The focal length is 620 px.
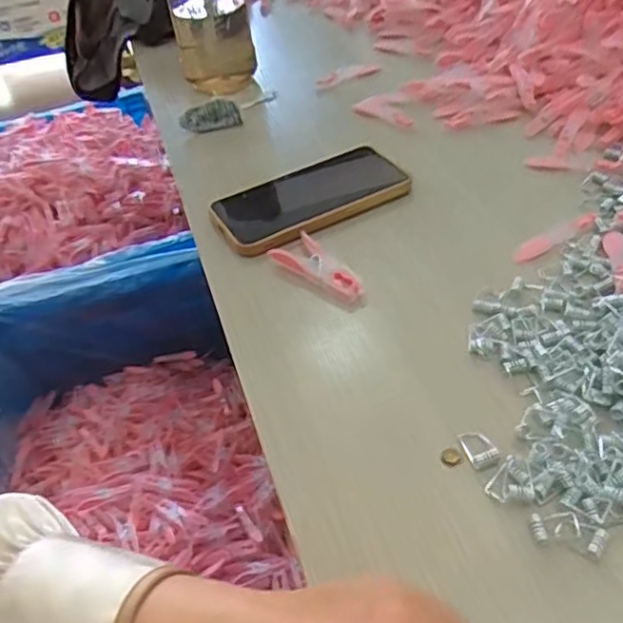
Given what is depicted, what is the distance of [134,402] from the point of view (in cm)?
101.8

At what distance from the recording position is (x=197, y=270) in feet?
3.426

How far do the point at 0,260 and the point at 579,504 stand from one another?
1.077 m

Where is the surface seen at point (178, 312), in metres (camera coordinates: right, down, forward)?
(-0.226, 0.003, 1.072)

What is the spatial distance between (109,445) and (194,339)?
9.87 inches

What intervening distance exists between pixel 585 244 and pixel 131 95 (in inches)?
49.79

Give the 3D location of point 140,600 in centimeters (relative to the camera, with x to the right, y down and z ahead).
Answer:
(-6.9, 11.7, 25.0)

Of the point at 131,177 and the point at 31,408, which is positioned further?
the point at 131,177

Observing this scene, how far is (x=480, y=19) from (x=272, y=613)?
0.663 meters

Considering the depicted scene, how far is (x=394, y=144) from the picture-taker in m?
0.612

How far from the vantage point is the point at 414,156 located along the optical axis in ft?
2.055

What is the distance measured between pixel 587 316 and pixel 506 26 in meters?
0.410

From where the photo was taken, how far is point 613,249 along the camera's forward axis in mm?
432

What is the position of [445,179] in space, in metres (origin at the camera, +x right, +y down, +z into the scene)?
(0.140, -0.137, 0.654)

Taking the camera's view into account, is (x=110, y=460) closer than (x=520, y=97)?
No

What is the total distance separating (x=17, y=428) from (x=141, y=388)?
0.665ft

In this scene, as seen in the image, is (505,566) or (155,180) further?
(155,180)

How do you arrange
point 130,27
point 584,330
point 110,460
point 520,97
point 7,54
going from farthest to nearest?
point 7,54 > point 110,460 > point 130,27 > point 520,97 > point 584,330

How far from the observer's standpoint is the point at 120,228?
3.735 ft

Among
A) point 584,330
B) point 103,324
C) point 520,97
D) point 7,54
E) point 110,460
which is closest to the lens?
point 584,330

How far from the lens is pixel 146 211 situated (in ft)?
3.795

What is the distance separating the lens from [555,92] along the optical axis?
0.600 meters

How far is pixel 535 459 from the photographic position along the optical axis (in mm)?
319
